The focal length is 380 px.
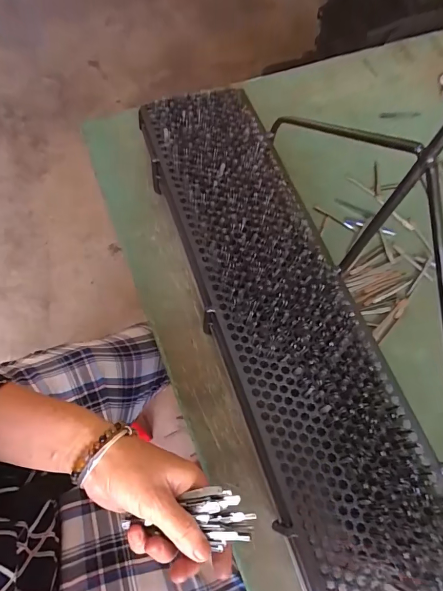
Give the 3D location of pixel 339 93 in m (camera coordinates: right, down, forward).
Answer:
(0.184, -0.315, 0.659)

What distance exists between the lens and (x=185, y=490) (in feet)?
0.898

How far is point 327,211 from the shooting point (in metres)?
0.563

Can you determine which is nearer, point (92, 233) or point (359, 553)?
point (359, 553)

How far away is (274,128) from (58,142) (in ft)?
3.681

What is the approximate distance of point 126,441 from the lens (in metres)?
0.274

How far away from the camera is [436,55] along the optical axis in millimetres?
668

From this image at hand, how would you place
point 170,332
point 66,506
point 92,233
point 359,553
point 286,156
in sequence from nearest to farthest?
point 359,553 < point 66,506 < point 170,332 < point 286,156 < point 92,233

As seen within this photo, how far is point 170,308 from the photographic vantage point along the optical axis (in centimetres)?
46.8

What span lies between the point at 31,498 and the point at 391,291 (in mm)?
472

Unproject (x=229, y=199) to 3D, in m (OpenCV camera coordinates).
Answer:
(0.007, -0.105, 0.444)

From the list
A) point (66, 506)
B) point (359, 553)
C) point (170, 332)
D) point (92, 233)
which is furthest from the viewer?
point (92, 233)

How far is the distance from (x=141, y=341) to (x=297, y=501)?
1.168ft

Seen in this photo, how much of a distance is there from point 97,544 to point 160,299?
0.281 meters

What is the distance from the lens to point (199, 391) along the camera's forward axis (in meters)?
0.409

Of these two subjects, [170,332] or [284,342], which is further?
[170,332]

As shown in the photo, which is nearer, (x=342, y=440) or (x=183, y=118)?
(x=342, y=440)

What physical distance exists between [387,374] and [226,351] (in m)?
0.159

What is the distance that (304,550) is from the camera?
0.294 metres

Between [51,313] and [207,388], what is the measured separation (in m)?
0.826

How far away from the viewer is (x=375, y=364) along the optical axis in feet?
1.203

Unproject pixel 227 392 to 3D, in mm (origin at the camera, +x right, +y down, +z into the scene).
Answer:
(6, 110, 416)

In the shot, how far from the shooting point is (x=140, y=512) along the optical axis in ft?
0.836
